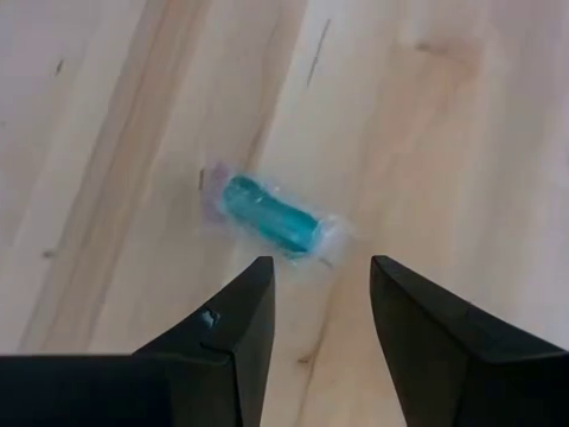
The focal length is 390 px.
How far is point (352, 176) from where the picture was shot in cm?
17.2

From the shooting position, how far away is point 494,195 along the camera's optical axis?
174 mm

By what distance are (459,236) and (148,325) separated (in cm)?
13.8

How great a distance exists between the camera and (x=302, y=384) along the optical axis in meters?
0.16

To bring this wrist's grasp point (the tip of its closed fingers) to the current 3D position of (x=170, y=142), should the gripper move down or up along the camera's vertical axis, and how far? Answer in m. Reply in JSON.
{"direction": "up", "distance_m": 0.049}

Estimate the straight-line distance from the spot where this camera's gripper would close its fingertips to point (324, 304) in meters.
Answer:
0.06

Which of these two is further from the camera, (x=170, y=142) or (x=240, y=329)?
(x=170, y=142)

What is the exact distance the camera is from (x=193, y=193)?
0.17m

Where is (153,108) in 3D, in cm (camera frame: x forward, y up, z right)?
(17.4, 4.7, -5.9)

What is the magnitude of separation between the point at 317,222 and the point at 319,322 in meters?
0.04

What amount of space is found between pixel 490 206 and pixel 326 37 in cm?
11.0

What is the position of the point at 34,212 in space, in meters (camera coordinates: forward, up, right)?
(0.164, 0.000, -0.105)

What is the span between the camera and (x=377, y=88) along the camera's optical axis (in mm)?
180

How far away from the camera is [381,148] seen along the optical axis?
0.575 feet

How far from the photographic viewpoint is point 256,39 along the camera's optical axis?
7.16 inches

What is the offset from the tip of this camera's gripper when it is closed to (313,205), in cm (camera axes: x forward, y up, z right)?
(6.0, 2.1, -0.1)

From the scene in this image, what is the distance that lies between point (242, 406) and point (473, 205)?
147 millimetres

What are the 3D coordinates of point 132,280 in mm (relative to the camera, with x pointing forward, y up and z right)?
(161, -28, -63)

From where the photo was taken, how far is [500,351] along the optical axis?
0.06 metres

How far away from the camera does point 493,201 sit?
0.17 meters

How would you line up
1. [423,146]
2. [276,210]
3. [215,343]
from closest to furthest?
1. [215,343]
2. [276,210]
3. [423,146]

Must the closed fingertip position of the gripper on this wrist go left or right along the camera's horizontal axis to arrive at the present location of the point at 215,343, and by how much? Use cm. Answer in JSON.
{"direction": "left", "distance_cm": 2.5}

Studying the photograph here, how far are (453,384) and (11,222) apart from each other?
0.574 feet

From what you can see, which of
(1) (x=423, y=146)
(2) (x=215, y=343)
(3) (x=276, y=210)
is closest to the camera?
(2) (x=215, y=343)

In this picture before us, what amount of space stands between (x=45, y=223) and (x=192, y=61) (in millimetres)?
95
